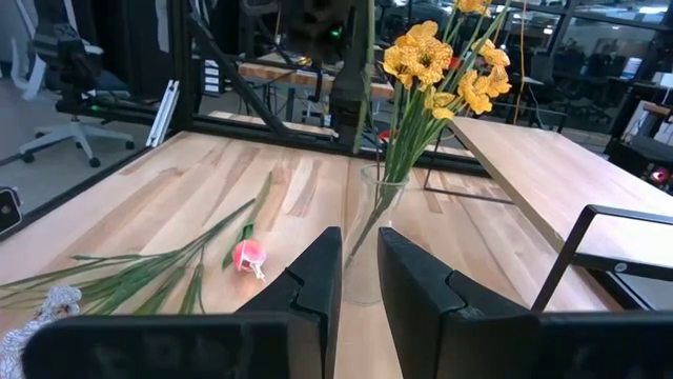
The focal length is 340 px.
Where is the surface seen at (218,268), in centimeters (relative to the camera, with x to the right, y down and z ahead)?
(-13.1, 9.3, 38.4)

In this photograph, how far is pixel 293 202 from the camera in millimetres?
545

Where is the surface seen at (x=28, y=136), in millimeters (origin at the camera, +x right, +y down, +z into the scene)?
(-2531, -410, 2801)

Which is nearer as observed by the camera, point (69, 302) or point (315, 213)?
point (69, 302)

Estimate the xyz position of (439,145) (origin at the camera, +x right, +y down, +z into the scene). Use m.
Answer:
(0.254, -0.098, 0.829)

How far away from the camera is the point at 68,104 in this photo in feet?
2.541

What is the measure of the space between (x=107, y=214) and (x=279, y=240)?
0.230m

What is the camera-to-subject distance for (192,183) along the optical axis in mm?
555

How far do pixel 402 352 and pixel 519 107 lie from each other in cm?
455.8

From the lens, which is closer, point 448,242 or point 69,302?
point 69,302

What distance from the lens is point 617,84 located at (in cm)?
364.4

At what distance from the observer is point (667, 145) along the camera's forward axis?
9.551 ft

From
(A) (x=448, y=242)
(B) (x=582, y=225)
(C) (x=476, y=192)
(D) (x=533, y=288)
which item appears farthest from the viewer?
(C) (x=476, y=192)

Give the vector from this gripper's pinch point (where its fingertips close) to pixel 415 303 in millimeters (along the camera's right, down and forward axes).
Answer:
(6, 6, -39)

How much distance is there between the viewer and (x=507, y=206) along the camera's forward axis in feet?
2.092

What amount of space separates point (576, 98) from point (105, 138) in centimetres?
489.7

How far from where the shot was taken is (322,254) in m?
0.085

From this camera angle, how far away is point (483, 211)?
0.611 meters

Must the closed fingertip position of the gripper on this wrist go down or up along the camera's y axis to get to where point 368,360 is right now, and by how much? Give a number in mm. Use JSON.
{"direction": "down", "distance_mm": 137}

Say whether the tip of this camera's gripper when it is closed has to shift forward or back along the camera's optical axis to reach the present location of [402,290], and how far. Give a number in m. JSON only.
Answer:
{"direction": "back", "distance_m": 0.030}

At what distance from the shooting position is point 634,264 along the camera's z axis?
0.236 metres

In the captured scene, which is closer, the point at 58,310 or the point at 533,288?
the point at 58,310

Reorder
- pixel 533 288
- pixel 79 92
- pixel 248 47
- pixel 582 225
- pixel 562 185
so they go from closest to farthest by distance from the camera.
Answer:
pixel 582 225, pixel 562 185, pixel 533 288, pixel 79 92, pixel 248 47

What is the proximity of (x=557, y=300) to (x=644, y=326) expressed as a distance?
0.469m

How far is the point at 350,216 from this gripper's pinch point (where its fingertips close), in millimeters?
424

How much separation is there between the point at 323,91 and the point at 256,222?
1238 mm

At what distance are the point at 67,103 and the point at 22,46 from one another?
8.106 ft
